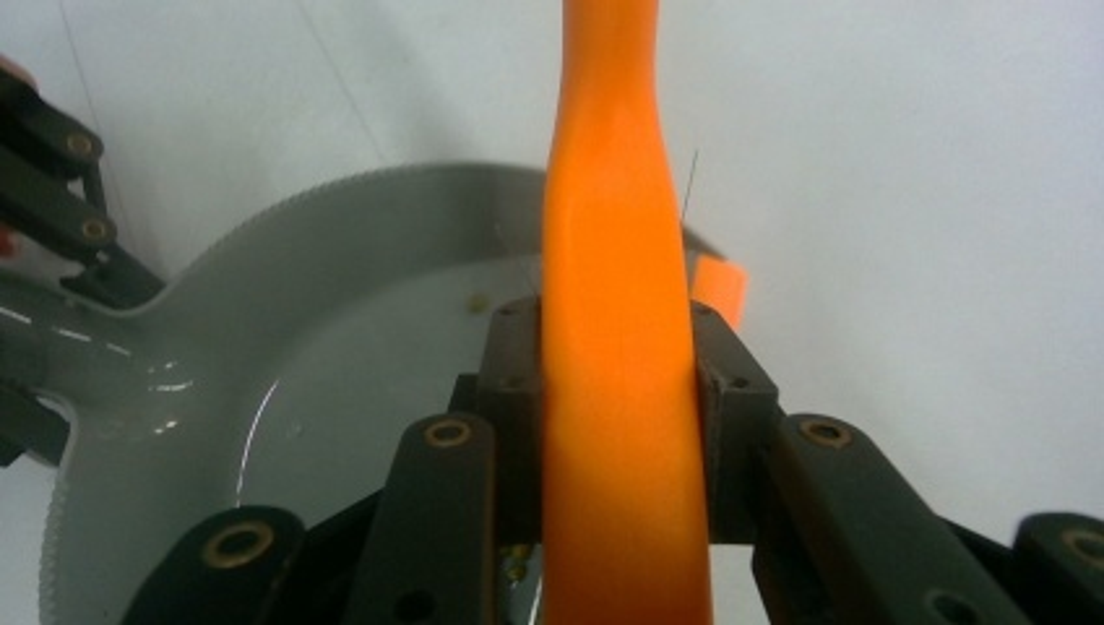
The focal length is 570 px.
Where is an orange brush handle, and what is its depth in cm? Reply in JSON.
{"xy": [626, 535], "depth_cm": 7.3}
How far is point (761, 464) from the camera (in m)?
0.075
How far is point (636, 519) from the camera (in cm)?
7.4
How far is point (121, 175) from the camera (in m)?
0.209
